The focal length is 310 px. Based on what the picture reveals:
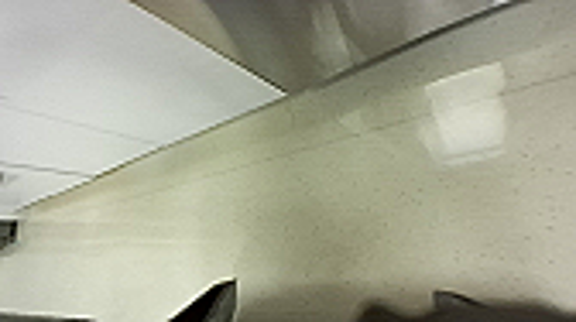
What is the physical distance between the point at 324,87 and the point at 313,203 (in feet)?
0.901

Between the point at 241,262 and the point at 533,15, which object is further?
the point at 241,262

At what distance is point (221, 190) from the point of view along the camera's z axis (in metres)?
0.880

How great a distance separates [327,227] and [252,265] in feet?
0.751

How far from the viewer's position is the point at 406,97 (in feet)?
2.023

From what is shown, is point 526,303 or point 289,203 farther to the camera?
point 289,203

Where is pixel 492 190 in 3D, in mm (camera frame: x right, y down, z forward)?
(341, 49, 516)

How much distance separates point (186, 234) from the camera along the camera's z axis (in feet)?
3.066

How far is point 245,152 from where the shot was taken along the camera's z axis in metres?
0.848

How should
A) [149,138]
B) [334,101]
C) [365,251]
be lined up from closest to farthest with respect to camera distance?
1. [365,251]
2. [334,101]
3. [149,138]

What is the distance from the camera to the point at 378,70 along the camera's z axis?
0.658 m

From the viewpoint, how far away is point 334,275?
643 mm

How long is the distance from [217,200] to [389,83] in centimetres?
54.6

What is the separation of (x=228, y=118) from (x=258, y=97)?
12.4cm

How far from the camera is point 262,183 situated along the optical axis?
0.793 meters

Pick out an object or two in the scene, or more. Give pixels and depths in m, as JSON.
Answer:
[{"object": "pale floor", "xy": [344, 196], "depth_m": 0.662}]

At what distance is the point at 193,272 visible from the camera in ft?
2.907

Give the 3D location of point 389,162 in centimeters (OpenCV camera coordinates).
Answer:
(20.3, 0.4, 62.0)
